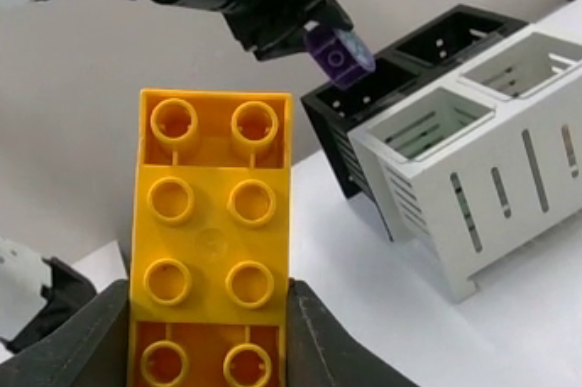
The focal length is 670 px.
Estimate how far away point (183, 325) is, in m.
0.134
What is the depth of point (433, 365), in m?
0.496
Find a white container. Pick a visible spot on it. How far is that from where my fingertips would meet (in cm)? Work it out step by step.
Where the fingertips would meet: at (208, 295), depth ≈ 14.9 cm
White container: at (488, 156), depth ≈ 48.1 cm
Forward = object depth − fingertip depth = 48.1 − 14.9 = 33.2 cm
Right of the fingertips ≈ 19.0 cm
Down from the fingertips ≈ -5.8 cm
Total distance = √(forward² + right² + down²) = √(33.2² + 19.0² + (-5.8)²) = 38.7 cm
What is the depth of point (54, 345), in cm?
10.2
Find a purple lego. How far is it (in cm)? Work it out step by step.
Pixel: (342, 54)
Edge pixels: (322, 65), (359, 37)
Apparent span = √((359 − 322)² + (65 − 37)²) = 46 px
Real span ≈ 3.8 cm
Distance from the camera = focal length × real span / apparent span = 670 × 3.8 / 46 = 55.3 cm
